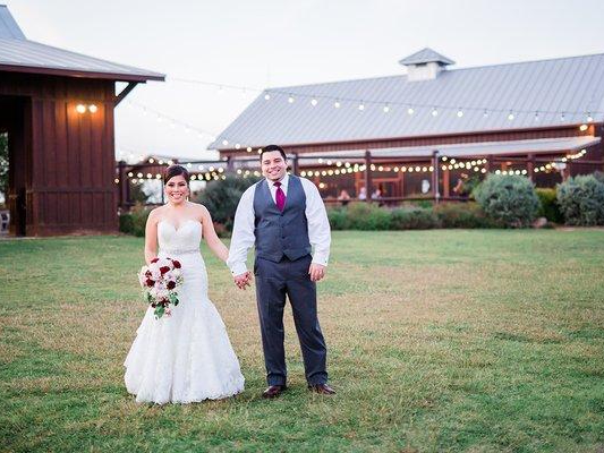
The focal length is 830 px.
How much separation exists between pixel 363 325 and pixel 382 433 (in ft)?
12.0

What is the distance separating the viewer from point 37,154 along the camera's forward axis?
21342mm

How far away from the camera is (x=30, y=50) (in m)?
23.5

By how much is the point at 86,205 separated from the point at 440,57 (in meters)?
27.4

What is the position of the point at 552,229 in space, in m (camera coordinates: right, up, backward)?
(7.77, -0.09, -25.77)

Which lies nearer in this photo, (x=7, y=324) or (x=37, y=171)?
(x=7, y=324)

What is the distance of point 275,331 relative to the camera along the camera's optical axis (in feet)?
19.6

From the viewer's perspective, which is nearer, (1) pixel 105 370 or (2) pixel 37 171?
(1) pixel 105 370

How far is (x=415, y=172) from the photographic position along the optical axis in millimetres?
42945

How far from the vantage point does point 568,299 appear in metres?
10.2

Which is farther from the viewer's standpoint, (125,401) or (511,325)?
(511,325)

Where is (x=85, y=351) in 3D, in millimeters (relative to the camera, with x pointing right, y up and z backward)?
(-1895, -1097, -7335)

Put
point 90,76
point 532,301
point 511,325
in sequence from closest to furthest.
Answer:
point 511,325 → point 532,301 → point 90,76

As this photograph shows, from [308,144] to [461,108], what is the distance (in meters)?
8.37

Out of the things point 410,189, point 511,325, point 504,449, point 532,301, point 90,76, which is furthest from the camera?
point 410,189

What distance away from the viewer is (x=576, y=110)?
38.1 metres

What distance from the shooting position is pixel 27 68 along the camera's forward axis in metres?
19.8

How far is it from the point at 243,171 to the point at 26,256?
9.96m

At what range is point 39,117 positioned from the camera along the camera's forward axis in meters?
21.4

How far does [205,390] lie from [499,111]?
36.3 metres

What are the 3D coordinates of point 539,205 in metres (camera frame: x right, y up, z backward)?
(7.58, 0.67, -26.45)

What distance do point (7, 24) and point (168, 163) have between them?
7350mm

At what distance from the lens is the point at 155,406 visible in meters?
5.61
